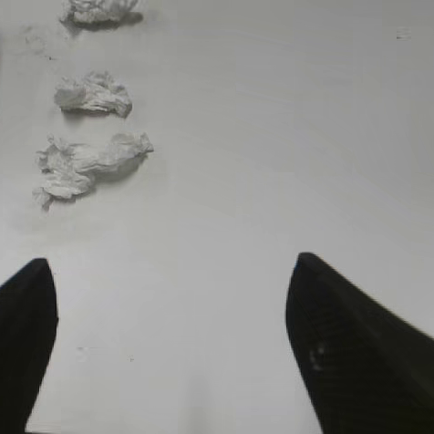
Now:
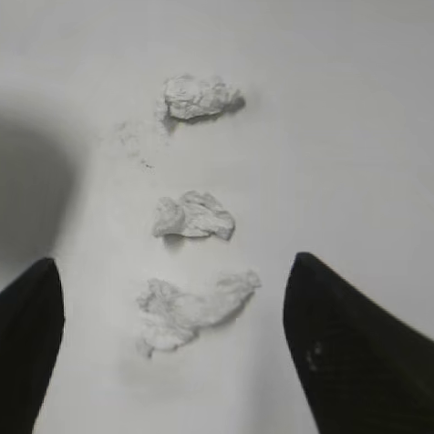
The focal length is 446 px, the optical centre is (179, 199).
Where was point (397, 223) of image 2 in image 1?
[266, 106]
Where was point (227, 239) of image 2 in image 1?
[124, 117]
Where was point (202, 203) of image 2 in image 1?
[102, 83]
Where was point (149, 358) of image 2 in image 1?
[45, 210]
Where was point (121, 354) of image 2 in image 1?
[17, 207]
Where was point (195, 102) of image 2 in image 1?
[97, 4]
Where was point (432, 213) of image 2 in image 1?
[293, 99]
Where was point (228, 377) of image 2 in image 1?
[122, 222]
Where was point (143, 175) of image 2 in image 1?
[47, 67]
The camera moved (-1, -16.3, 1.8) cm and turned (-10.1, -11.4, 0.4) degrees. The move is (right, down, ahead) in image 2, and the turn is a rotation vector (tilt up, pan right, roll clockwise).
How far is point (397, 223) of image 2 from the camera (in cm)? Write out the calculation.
In image 1: (266, 106)
Lens distortion: small
Corrected for the turn = (266, 106) rotated by (10.1, 11.4, -0.4) degrees = (370, 10)
Disparity in y = 10 − 223 = -213 px
Pixels from centre = 10 − 199 = -189 px
Depth = (focal length × move down − pixels from centre × move ahead) / disparity = (446 × (-16.3) − (-189) × 1.8) / (-213) = (-7269.8 − (-340.2)) / (-213) = -6929.6 / (-213) = 32.5 cm
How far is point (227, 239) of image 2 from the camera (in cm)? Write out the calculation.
In image 1: (124, 117)
Lens distortion: small
Corrected for the turn = (124, 117) rotated by (10.1, 11.4, -0.4) degrees = (212, 33)
Disparity in y = 33 − 239 = -206 px
Pixels from centre = 33 − 199 = -166 px
Depth = (focal length × move down − pixels from centre × move ahead) / disparity = (446 × (-16.3) − (-166) × 1.8) / (-206) = (-7269.8 − (-298.8)) / (-206) = -6971 / (-206) = 33.8 cm
